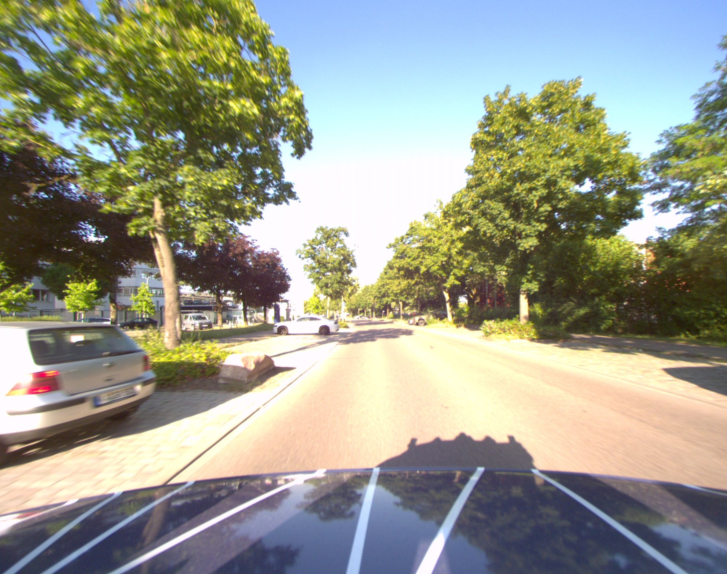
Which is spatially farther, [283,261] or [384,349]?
[283,261]

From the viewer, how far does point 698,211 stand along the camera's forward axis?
54.4ft

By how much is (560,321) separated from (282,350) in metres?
18.0

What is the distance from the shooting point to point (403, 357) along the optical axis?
36.8 feet

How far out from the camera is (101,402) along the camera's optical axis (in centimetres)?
365

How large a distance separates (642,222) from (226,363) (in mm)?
16301

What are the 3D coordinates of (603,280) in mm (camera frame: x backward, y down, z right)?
(-17446, -375, 13994)

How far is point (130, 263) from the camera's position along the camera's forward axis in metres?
20.3

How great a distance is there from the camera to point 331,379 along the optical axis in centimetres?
782

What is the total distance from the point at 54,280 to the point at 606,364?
6067 cm

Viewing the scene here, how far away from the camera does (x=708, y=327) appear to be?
1247cm

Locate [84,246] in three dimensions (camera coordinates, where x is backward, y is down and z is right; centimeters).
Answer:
(-1486, -180, -1267)

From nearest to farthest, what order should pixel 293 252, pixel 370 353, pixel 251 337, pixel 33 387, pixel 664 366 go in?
pixel 33 387
pixel 664 366
pixel 370 353
pixel 251 337
pixel 293 252

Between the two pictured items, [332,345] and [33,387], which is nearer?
[33,387]

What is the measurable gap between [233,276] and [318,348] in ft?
70.9

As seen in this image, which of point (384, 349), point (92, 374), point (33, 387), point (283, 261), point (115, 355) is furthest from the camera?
point (283, 261)

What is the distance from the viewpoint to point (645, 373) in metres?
7.71

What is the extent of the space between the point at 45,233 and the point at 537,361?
2026 centimetres

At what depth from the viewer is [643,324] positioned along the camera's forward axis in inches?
672

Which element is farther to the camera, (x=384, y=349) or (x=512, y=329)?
(x=512, y=329)

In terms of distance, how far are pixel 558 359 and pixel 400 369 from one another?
5872 mm

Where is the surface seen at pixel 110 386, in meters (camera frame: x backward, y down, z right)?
(-3.81, 1.22, -3.08)

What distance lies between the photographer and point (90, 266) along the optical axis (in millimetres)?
19294
